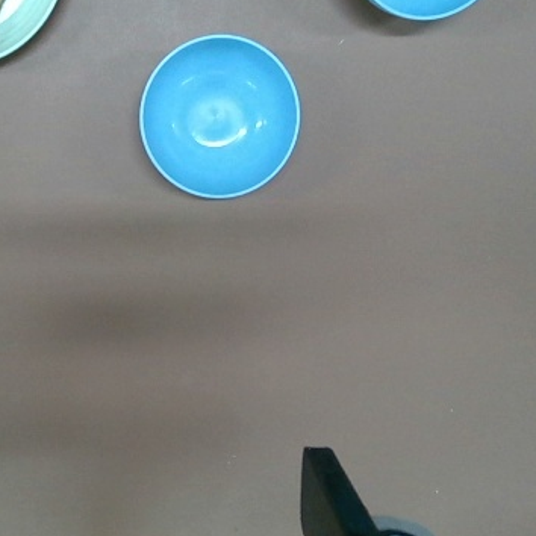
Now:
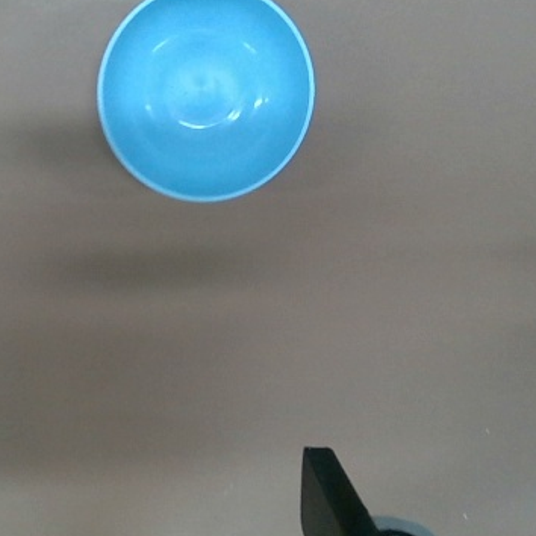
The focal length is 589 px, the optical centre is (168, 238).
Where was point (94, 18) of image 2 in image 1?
[136, 63]
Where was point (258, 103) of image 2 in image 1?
[258, 126]
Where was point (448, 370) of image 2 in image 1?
[415, 352]
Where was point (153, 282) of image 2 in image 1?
[174, 270]
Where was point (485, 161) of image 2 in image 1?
[435, 177]
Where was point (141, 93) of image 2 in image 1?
[170, 117]
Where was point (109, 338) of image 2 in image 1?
[137, 317]
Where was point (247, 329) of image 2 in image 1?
[249, 312]
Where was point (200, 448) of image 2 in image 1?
[209, 418]
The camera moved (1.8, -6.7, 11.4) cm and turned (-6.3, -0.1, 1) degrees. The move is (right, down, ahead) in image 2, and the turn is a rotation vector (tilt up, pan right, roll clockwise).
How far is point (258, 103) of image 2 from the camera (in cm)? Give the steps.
Same point in image 1: (258, 126)
Lens distortion: small
Corrected for the turn = (258, 126) rotated by (6.3, 0.1, -1) degrees = (259, 56)
Shift in y = 56 - 103 = -47 px
Pixels from centre = 56 - 238 = -182 px
Depth = (focal length * move down - pixels from centre * move ahead) / shift = (589 * (-6.7) - (-182) * 11.4) / (-47) = (-3946.3 - (-2074.8)) / (-47) = -1871.5 / (-47) = 39.8 cm
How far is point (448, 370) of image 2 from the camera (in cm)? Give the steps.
Same point in image 1: (415, 352)
Lens distortion: small
Corrected for the turn = (415, 352) rotated by (6.3, 0.1, -1) degrees = (414, 282)
Shift in y = 282 - 370 = -88 px
Pixels from centre = 282 - 238 = 44 px
Depth = (focal length * move down - pixels from centre * move ahead) / shift = (589 * (-6.7) - 44 * 11.4) / (-88) = (-3946.3 - 501.6) / (-88) = -4447.9 / (-88) = 50.5 cm
